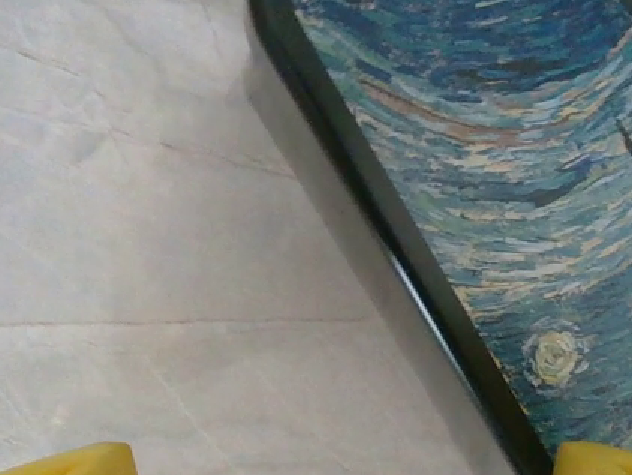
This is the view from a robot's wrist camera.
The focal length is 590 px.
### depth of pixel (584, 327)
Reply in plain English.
From the lens, pixel (584, 327) is about 9.2 centimeters away.

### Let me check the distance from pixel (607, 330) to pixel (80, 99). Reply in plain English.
The segment joining pixel (607, 330) and pixel (80, 99) has a length of 13.2 centimeters.

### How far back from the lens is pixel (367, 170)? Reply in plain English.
In this image, the depth of pixel (367, 170) is roughly 8.9 centimeters.

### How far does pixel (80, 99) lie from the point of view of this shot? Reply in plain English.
From where the picture was taken, pixel (80, 99) is about 15.2 centimeters away.

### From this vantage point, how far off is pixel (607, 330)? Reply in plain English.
Looking through the camera, pixel (607, 330) is about 9.3 centimeters away.

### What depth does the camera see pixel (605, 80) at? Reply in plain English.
Along the camera's viewing axis, pixel (605, 80) is 9.7 centimeters out.

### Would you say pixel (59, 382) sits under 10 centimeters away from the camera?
No

